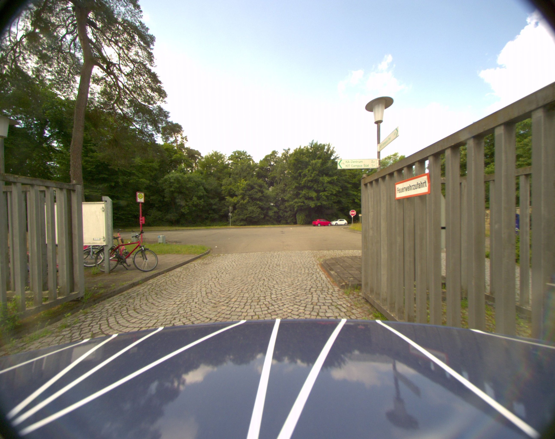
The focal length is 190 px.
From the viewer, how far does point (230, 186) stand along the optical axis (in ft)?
141

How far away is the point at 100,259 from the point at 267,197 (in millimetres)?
44584

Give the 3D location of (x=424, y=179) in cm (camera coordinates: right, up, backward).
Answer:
(148, 42, -197)

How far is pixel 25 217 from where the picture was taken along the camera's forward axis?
2.95m

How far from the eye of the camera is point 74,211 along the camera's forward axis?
3.61 meters

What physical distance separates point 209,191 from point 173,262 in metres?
39.9

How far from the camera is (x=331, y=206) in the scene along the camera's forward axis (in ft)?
149

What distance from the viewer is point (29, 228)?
3.44m

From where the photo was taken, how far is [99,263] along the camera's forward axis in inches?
224

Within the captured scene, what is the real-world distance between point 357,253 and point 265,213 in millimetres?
38822

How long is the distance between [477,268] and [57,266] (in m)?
5.64

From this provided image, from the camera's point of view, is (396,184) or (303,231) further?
(303,231)

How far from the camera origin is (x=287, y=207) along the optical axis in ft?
156

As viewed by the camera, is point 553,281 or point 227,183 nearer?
point 553,281

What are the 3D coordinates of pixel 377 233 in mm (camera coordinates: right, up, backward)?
(1508, -177, -2969)

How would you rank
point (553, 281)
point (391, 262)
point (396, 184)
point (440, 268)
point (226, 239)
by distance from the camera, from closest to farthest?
point (553, 281), point (440, 268), point (396, 184), point (391, 262), point (226, 239)

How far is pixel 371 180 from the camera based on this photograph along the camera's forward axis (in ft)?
153

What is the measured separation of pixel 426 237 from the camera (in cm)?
198

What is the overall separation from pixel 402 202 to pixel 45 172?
40.9 metres

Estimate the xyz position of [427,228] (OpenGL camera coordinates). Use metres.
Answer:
(1.48, -0.07, -1.94)

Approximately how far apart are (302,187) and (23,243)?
45.5 meters

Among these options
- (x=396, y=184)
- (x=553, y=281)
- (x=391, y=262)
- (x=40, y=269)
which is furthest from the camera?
(x=40, y=269)

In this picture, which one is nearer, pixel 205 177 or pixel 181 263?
pixel 181 263
